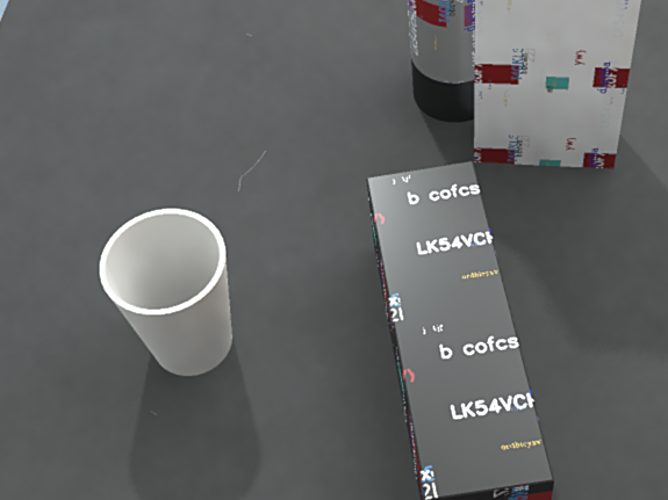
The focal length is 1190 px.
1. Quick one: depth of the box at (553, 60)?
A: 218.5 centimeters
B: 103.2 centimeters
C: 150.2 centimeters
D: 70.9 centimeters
D
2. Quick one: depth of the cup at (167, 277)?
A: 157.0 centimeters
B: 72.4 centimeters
B
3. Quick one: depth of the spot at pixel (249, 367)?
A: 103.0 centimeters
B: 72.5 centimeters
B
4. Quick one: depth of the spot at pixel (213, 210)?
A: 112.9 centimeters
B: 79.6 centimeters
B
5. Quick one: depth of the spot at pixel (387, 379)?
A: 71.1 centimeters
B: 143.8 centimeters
A
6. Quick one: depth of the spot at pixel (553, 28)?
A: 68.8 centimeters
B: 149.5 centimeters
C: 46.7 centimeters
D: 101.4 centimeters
A
